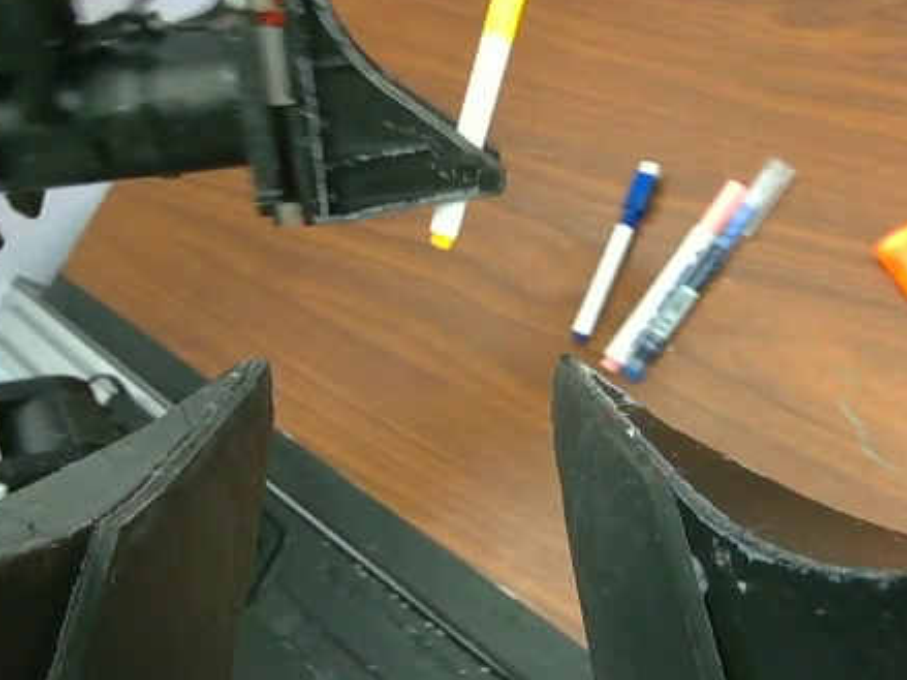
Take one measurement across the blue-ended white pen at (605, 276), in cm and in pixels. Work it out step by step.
Physical span ≈ 11.0 cm
Endpoints: (579, 342), (653, 162)
Apparent span = √((653 - 579)² + (342 - 162)²) = 195 px
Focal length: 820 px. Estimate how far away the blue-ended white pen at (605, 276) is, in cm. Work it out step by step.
Depth = focal length · physical span / apparent span = 820 · 11.0 / 195 = 46.3 cm
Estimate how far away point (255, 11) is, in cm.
29.0
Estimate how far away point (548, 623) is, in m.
0.415
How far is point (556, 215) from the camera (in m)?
0.494
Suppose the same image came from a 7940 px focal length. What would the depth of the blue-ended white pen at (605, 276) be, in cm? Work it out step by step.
Depth = focal length · physical span / apparent span = 7940 · 11.0 / 195 = 447.9 cm
